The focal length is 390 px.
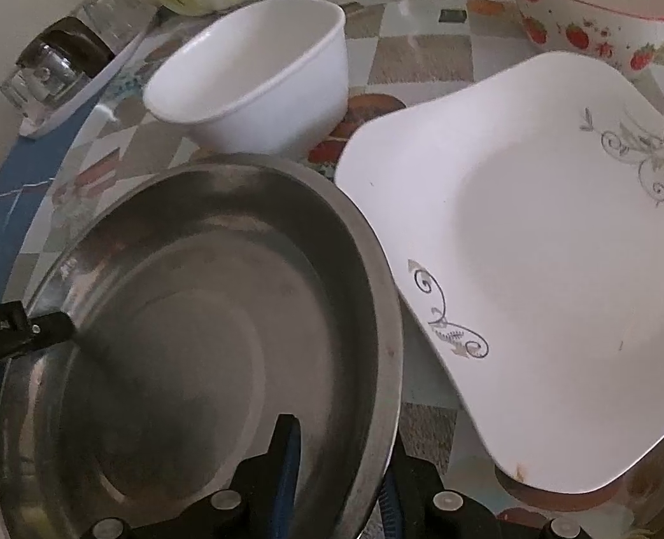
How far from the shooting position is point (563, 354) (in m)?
0.12

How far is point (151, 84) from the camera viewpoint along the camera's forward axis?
0.20 m

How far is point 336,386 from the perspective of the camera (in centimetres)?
14.0

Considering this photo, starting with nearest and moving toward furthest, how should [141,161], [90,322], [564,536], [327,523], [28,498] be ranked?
[564,536], [327,523], [28,498], [90,322], [141,161]

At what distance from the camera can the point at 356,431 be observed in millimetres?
123

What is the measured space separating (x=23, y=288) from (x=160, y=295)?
0.618 ft

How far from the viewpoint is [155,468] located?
149 mm

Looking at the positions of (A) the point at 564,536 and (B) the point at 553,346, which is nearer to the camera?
(A) the point at 564,536

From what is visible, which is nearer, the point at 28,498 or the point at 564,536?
the point at 564,536

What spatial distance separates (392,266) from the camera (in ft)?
0.45

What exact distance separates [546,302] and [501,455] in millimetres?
67

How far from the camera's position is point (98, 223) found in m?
0.20

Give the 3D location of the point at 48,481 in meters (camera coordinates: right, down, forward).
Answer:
(-0.160, 0.111, 0.150)

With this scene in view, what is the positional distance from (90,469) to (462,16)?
38.3 centimetres

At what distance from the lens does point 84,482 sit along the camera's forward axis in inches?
6.02

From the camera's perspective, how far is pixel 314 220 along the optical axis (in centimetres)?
15.5

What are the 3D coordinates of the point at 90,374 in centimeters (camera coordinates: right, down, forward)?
(-13.9, 5.5, 18.7)

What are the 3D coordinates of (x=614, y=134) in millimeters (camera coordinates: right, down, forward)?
(140, -74, 151)

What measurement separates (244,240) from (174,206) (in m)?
0.05

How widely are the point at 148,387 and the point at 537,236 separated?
0.19 metres

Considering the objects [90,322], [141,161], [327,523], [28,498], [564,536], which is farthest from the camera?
[141,161]

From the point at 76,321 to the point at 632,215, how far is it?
30.2 centimetres

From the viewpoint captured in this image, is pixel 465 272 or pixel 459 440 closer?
pixel 459 440
